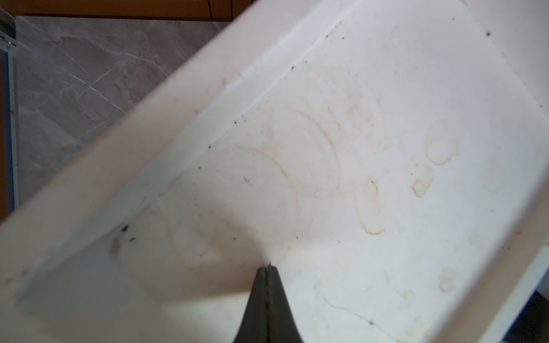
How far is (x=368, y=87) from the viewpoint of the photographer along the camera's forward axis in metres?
0.108

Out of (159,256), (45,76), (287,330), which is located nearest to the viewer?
(287,330)

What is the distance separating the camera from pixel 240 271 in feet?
0.317

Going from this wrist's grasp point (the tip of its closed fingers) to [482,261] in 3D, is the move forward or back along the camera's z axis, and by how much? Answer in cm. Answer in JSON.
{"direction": "forward", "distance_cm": 1.8}

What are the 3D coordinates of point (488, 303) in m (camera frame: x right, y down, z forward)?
(0.120, 0.069, 0.105)

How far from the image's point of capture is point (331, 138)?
0.341 feet

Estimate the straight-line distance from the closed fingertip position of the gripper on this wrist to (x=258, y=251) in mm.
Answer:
12

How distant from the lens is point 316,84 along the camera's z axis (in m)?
0.103

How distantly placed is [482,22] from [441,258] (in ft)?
0.447

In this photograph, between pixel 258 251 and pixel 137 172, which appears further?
pixel 258 251

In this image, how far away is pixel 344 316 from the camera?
0.335 ft

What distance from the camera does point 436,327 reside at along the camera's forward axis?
0.356 feet

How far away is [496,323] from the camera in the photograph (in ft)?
0.326

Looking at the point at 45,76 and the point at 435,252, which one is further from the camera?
the point at 45,76

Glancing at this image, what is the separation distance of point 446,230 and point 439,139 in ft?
0.162

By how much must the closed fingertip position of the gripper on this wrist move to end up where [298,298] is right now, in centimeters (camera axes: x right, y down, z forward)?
(1.5, 1.3, 0.5)

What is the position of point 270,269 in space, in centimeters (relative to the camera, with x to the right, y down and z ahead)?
(0.1, 4.5, 9.1)

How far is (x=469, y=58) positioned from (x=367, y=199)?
0.345ft

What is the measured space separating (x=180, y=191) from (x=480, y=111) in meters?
0.178

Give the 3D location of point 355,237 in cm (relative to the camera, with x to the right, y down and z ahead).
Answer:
(4.7, 3.5, 10.4)

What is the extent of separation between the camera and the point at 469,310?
108 millimetres

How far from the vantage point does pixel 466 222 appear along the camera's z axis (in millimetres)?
113

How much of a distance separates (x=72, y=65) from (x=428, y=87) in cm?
46.5

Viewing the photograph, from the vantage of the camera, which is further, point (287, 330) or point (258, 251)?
point (258, 251)

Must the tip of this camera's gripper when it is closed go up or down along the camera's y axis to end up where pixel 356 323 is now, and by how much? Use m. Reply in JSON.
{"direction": "down", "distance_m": 0.027}

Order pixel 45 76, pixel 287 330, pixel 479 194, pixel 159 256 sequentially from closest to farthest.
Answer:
pixel 287 330 < pixel 159 256 < pixel 479 194 < pixel 45 76

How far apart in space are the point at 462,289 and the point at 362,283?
62 mm
